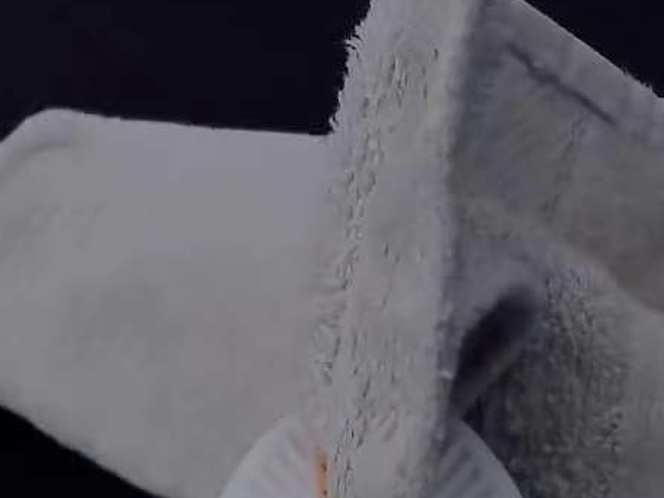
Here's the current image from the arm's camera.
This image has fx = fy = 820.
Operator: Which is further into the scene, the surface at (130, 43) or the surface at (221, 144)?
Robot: The surface at (130, 43)
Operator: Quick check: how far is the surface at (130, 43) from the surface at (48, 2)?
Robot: 8.8 centimetres
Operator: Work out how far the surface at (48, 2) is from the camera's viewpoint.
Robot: 38.2 centimetres
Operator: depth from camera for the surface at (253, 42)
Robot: 30.5 centimetres
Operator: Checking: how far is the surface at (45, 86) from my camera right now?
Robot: 34.8 centimetres
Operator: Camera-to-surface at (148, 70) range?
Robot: 32.2 centimetres
